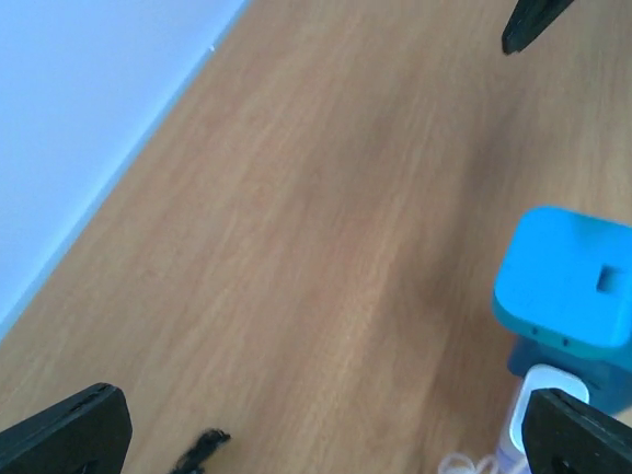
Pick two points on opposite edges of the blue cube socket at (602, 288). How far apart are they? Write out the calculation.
Physical span ≈ 7.2 cm
Edge pixels: (568, 371), (629, 227)
Apparent span = sqrt((629 - 568)^2 + (371 - 227)^2) = 156 px
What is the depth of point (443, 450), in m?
0.264
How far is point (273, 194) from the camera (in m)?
0.407
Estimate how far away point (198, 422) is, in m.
0.312
